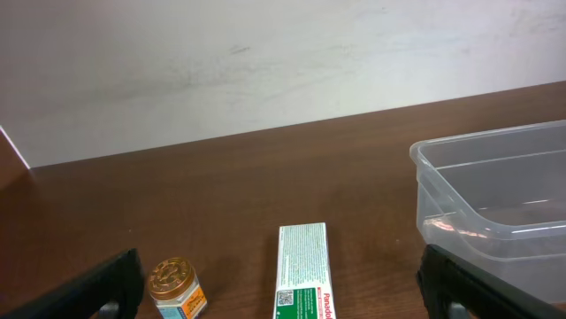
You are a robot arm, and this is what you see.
Quick one: is the small gold-lidded jar leftward of the tool tip? Answer in JSON.
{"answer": true}
Figure out whether the green-and-white box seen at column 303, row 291 lies left or right of the hand. Answer in JSON.
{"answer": "right"}
Project the fingertip-to-small gold-lidded jar vector onto the approach axis: how long is it (mm)? Answer in JSON.
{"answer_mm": 95}
